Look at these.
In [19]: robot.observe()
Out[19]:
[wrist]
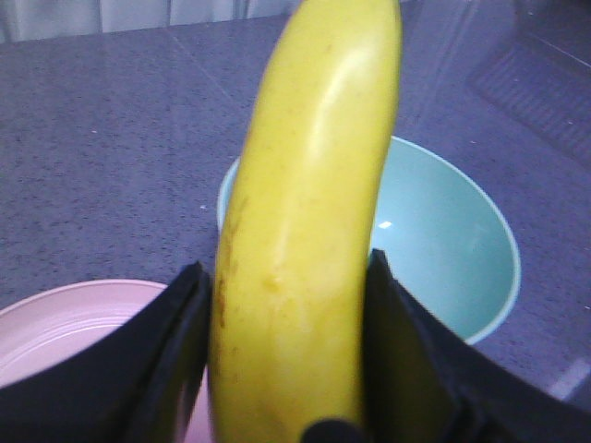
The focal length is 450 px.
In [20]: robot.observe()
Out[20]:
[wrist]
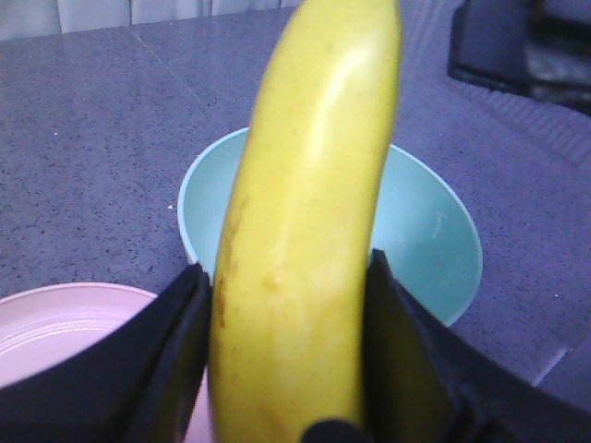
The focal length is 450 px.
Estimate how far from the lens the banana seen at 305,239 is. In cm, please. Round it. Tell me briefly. Somewhere near 10 cm.
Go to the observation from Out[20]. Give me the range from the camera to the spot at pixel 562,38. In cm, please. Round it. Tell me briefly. Looks like 13 cm.
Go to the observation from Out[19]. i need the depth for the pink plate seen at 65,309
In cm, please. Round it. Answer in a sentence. It's about 30 cm away.
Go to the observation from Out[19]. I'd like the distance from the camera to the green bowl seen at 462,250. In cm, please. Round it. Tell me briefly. About 34 cm.
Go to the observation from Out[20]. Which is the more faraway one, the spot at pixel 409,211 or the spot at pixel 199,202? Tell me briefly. Farther: the spot at pixel 409,211
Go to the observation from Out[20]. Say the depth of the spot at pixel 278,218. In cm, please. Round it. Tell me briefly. 10 cm from the camera.
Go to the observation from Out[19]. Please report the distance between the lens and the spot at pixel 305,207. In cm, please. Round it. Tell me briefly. Somewhere near 10 cm.
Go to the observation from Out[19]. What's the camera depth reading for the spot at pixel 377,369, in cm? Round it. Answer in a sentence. It's roughly 10 cm from the lens.
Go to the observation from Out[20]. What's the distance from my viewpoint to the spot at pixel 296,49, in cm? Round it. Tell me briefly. Approximately 11 cm.
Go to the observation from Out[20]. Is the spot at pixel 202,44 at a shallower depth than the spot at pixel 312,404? no
